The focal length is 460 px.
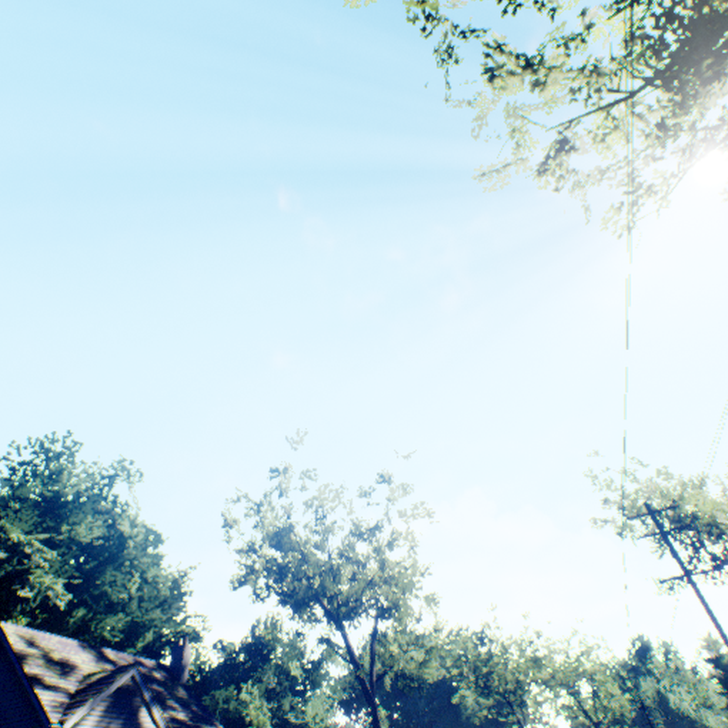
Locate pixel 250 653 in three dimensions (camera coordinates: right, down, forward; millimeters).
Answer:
(-19154, 48549, 73536)

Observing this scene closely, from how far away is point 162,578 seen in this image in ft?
179

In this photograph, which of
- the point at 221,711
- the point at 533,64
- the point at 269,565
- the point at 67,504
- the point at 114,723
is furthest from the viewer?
the point at 221,711

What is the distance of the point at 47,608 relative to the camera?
1703 inches

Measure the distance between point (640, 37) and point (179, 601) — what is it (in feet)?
224

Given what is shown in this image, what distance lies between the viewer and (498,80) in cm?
1140

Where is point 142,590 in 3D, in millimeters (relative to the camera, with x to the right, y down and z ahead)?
(-27043, 27609, 53057)

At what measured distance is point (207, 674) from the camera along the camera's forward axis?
71.7 m

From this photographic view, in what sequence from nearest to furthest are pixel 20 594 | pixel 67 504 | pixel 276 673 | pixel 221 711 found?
1. pixel 20 594
2. pixel 67 504
3. pixel 221 711
4. pixel 276 673

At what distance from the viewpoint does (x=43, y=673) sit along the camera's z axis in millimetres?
17913

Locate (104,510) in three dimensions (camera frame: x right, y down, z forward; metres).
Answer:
(-30.35, 17.24, 51.24)

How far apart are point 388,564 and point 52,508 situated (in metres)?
34.0

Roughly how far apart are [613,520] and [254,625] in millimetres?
66239

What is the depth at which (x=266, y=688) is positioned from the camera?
72.4m

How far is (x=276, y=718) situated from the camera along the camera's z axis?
217 feet

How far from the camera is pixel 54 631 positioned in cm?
4361

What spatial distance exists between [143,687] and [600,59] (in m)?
27.7

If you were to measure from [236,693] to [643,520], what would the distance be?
66.1 meters

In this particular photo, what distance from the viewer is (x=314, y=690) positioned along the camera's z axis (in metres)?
70.2

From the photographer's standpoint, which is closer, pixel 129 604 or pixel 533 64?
pixel 533 64

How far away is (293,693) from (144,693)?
66297mm

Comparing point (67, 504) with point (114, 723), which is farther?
point (67, 504)

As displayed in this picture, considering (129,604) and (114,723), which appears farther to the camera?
(129,604)
